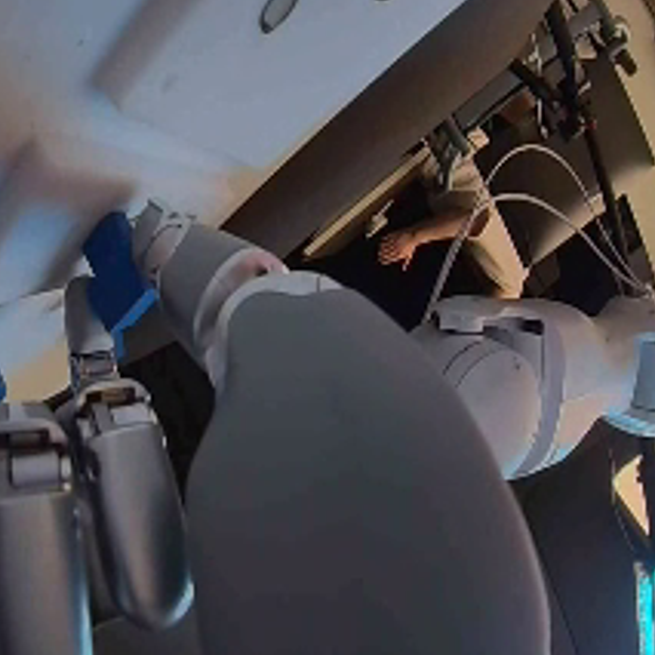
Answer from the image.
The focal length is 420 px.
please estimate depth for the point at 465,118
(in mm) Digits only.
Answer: 1244
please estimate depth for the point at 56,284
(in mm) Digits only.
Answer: 126
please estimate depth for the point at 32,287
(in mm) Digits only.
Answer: 113
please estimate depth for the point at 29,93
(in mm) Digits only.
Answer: 66
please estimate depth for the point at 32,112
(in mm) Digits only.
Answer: 70
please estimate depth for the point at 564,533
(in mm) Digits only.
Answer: 2027
